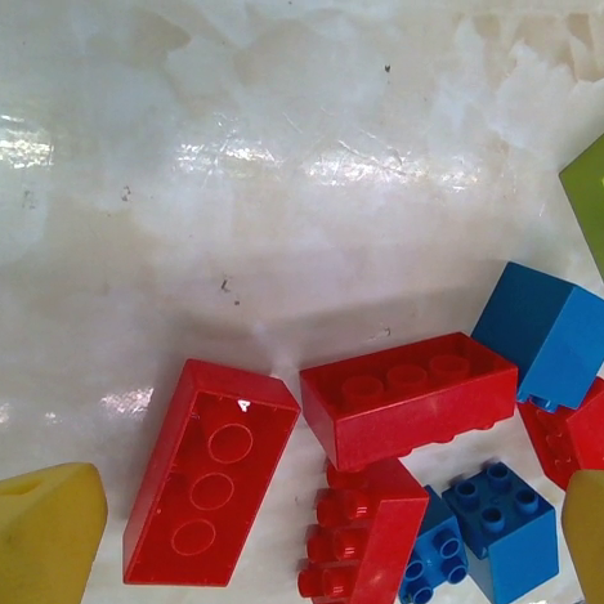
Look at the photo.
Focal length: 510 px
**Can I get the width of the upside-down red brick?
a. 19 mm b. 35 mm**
b

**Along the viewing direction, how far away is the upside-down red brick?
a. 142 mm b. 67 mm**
a

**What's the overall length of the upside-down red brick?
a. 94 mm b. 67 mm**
b

